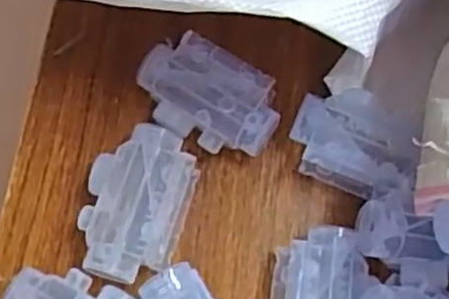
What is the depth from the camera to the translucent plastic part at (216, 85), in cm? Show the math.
Edges: (144, 57), (274, 131)
Actual size across the view ≈ 7.3 cm
Size in the image = √((274 - 144)² + (131 - 57)²) = 150 px
Focal length ≈ 740 px
Distance from the camera = focal length × actual size / size in the image = 740 × 7.3 / 150 = 36.0 cm
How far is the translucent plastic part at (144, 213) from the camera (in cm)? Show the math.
Edges: (159, 125), (110, 280)
Actual size across the view ≈ 7.5 cm
Size in the image = √((159 - 110)² + (280 - 125)²) = 163 px
Distance from the camera = focal length × actual size / size in the image = 740 × 7.5 / 163 = 34.0 cm
